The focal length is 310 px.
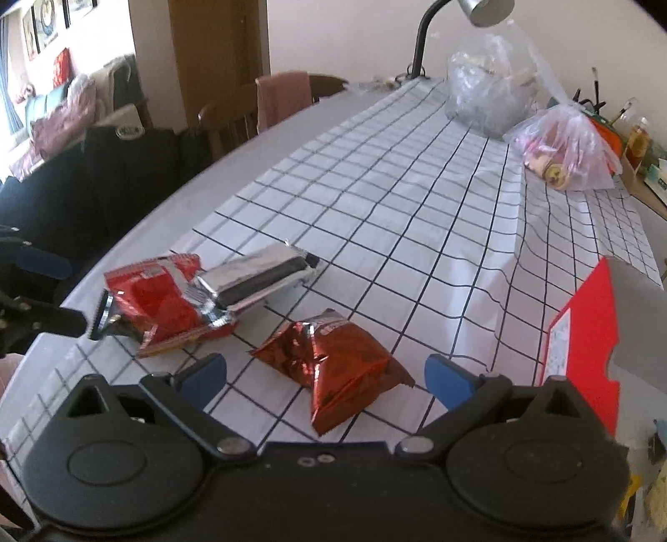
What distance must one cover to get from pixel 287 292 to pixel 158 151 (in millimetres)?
574

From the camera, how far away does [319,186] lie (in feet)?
1.301

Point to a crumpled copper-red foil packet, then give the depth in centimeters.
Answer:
[333,367], 18.7 centimeters

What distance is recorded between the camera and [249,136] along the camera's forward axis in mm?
778

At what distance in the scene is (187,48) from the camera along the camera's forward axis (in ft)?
4.908

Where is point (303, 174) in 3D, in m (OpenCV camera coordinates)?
(-0.034, -0.155, 0.417)

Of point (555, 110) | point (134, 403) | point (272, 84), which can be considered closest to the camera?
point (134, 403)

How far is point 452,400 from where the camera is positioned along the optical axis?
0.322 ft

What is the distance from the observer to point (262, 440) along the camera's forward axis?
20.2 centimetres

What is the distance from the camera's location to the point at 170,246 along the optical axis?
328mm

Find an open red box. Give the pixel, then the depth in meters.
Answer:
(584, 346), 0.169 meters

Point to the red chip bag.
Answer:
[154,300]

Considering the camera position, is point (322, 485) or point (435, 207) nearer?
point (322, 485)

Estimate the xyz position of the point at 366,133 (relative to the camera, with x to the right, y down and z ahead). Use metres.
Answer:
(0.070, -0.275, 0.513)

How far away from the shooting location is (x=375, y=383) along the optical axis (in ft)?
0.637

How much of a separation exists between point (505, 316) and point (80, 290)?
1.553 ft

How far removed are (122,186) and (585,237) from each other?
2.946 ft

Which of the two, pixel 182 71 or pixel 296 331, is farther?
pixel 182 71

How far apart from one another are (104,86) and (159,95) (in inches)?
16.74

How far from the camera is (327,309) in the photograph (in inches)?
10.79

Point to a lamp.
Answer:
(483,8)
